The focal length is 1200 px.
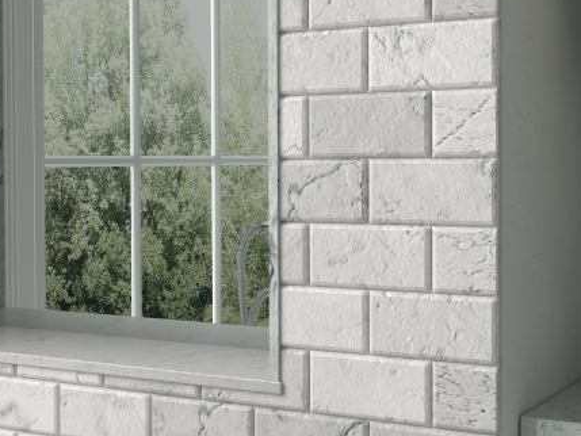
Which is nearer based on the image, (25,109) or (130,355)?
(130,355)

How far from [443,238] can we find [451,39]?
0.64ft

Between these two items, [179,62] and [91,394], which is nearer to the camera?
[91,394]

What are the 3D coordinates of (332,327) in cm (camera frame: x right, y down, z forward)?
(4, 11, 127)

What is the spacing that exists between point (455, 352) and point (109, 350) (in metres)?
0.48

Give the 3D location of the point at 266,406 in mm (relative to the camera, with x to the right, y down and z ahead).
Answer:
(-27, 204, 1309)

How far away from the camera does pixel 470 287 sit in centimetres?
120

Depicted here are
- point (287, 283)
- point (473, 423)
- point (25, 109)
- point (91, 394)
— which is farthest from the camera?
point (25, 109)

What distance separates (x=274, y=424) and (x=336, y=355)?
11cm

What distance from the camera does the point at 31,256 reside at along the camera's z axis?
167 centimetres

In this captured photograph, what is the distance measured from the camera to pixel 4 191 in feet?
5.54

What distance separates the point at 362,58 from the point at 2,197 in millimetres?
678

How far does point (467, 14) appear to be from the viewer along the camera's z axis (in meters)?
1.19

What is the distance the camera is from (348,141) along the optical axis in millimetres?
1247

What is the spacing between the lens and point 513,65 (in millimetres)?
1226

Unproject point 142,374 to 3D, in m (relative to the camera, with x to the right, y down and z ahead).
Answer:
(-0.17, 0.18, 1.37)

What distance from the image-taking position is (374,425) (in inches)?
49.2

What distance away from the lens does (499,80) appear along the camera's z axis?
1181 millimetres

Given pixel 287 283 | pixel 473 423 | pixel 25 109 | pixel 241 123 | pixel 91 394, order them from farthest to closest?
1. pixel 25 109
2. pixel 241 123
3. pixel 91 394
4. pixel 287 283
5. pixel 473 423

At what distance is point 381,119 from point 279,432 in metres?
0.35

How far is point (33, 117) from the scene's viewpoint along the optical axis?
166 centimetres

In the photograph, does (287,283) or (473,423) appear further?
(287,283)

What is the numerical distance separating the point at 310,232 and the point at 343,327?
104mm
